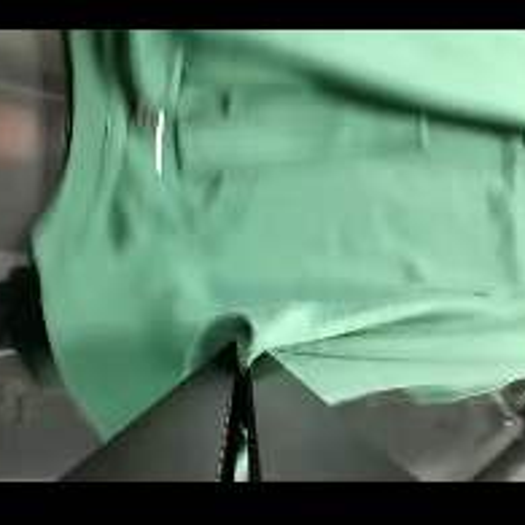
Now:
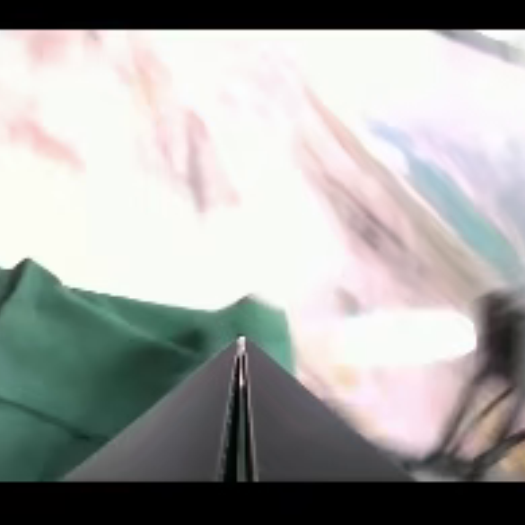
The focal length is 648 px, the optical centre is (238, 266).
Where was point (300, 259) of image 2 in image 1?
out of view
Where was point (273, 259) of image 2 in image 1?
out of view
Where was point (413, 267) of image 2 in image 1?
out of view
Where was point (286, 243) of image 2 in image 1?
out of view
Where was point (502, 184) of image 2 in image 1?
out of view
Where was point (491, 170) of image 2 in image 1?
out of view
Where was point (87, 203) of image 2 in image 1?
out of view
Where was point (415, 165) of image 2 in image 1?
out of view
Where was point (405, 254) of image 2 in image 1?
out of view
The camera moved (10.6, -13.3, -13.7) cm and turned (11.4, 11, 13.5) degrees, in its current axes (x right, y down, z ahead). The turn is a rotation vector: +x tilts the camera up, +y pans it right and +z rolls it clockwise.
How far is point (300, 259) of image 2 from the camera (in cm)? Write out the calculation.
Same point in image 1: out of view, so can't triangulate
Depth ≈ 72.8 cm
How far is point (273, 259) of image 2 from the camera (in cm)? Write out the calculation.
Same point in image 1: out of view, so can't triangulate
Depth ≈ 70.3 cm
